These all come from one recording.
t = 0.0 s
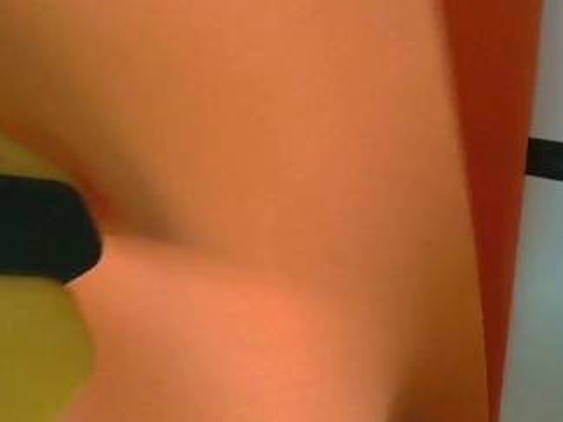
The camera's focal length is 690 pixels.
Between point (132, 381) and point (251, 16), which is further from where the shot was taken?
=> Point (132, 381), by depth.
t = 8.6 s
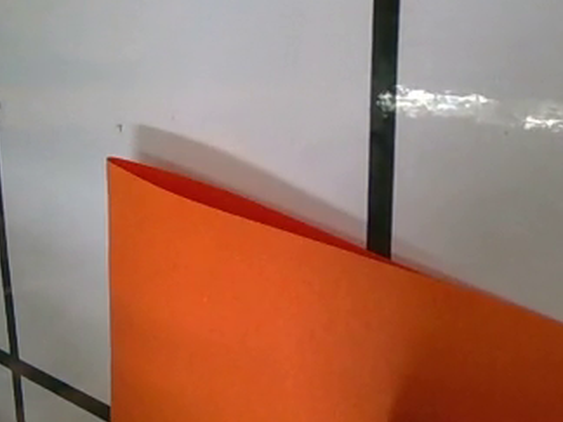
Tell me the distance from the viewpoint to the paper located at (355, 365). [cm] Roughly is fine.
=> Roughly 9 cm.
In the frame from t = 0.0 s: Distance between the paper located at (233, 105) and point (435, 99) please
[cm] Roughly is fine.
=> About 3 cm apart.
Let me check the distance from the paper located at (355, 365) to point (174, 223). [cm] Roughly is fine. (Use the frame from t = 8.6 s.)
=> That's roughly 4 cm.
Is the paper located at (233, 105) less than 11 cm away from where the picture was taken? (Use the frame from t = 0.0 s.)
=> yep
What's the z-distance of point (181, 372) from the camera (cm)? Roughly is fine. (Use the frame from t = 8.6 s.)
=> Estimated at 12 cm.
